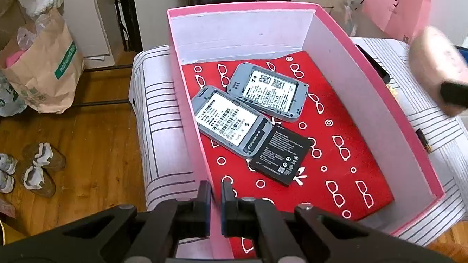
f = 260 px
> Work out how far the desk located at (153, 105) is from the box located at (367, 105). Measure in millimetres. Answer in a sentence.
As the crow flies, the desk located at (153, 105) to the box located at (367, 105) is 263 mm.
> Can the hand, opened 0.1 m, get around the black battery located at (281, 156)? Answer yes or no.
yes
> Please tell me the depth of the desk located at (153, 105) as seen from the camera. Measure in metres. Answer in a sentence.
Measured from the camera, the desk located at (153, 105) is 0.333 m away.
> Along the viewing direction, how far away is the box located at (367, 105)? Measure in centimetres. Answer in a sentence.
In camera coordinates, the box located at (367, 105) has a depth of 26.4 cm.
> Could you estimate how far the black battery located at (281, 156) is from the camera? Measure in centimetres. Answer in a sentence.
The camera sees the black battery located at (281, 156) at a depth of 27.7 cm.
